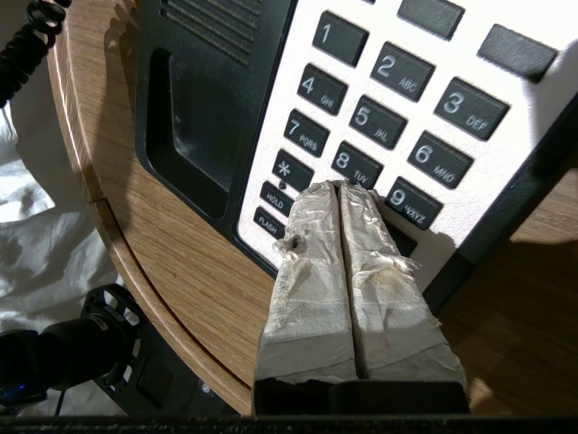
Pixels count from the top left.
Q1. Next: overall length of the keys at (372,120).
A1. 15 mm

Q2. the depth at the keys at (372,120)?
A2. 108 mm

